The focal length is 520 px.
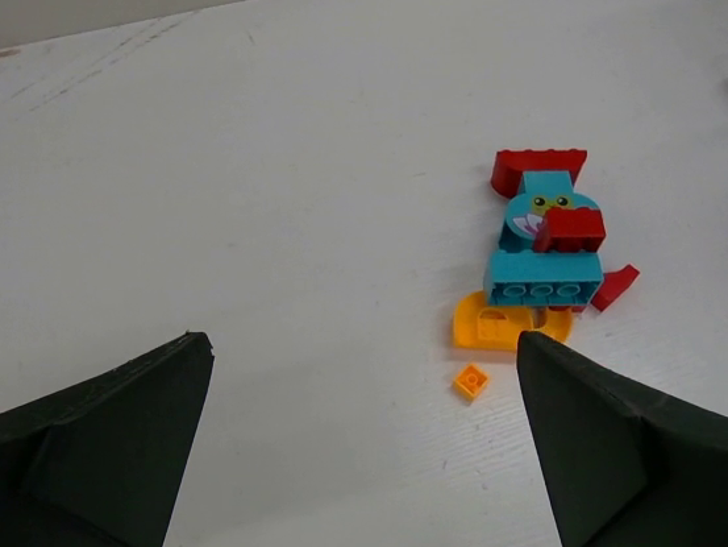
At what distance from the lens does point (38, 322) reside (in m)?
0.349

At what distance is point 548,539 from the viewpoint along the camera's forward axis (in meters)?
0.262

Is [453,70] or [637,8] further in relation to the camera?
[637,8]

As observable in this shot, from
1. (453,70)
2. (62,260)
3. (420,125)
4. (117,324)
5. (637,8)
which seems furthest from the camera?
(637,8)

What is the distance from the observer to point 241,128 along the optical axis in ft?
1.411

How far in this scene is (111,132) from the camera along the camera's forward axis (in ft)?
1.435

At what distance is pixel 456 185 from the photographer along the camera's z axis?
38.6 cm

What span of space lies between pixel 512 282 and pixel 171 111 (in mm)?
325

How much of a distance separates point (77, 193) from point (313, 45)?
0.792 ft

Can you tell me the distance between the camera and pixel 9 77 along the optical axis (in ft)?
1.580

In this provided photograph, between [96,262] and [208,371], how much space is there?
0.263 m

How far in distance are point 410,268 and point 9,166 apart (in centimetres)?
33.7

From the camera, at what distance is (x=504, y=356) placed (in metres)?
0.315

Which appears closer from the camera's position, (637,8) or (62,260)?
(62,260)

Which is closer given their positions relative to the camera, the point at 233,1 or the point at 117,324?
the point at 117,324

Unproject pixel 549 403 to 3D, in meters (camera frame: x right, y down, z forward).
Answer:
(0.044, 0.031, 0.121)

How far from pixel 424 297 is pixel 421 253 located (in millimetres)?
34

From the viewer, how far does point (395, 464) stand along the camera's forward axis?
287 millimetres

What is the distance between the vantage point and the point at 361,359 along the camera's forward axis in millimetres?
321

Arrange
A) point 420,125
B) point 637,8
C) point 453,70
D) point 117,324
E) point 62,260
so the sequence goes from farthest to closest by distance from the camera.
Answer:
1. point 637,8
2. point 453,70
3. point 420,125
4. point 62,260
5. point 117,324

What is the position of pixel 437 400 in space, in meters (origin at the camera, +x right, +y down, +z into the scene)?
(0.044, 0.075, 0.304)

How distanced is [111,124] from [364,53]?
22.7 cm

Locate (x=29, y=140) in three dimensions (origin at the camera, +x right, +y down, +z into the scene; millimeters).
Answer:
(-279, -111, 439)
